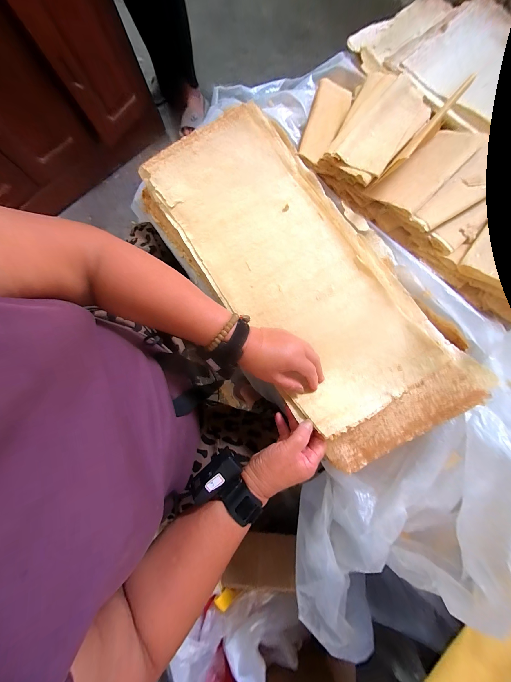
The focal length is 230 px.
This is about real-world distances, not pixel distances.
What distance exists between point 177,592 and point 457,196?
30.58 inches

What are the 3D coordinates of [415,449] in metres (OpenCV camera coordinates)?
(0.254, 0.172, 0.364)

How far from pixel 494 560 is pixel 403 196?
22.73 inches

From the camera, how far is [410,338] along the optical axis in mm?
404

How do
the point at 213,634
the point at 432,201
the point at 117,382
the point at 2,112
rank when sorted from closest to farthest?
the point at 117,382 → the point at 432,201 → the point at 213,634 → the point at 2,112

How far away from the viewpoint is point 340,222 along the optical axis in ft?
1.52

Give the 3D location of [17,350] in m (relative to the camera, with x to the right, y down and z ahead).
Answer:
(-0.166, 0.006, 0.160)

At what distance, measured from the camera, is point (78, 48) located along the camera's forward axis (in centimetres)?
80.1

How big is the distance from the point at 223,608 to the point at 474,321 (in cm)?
82.8

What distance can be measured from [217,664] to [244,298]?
84.4 cm

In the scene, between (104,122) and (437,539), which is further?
(104,122)

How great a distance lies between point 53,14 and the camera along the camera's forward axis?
2.386ft

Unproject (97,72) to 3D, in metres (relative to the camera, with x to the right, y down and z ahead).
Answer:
(-0.593, -1.007, 0.863)

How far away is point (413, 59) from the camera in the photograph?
0.56 meters

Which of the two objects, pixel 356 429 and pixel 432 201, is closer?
pixel 356 429

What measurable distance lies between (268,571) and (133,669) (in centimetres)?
49.6

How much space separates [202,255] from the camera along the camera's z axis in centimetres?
46.0

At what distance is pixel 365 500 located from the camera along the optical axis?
0.36 meters

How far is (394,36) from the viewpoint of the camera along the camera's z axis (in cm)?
58.7

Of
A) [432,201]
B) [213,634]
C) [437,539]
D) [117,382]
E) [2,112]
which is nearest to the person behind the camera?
[117,382]

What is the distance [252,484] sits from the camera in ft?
0.99

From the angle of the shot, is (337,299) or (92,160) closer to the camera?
(337,299)

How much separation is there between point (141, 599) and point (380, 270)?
0.59 m
